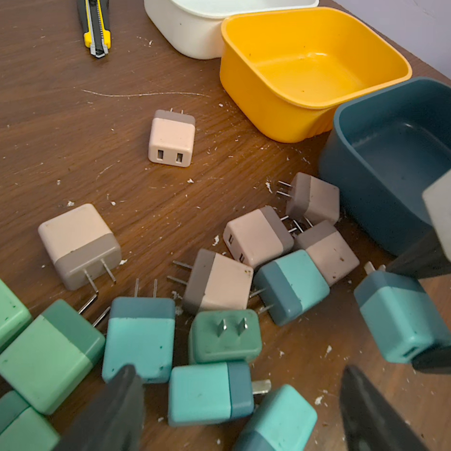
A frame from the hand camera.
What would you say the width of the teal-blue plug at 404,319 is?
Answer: ~4.1 cm
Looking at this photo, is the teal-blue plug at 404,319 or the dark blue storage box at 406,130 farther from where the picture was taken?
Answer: The dark blue storage box
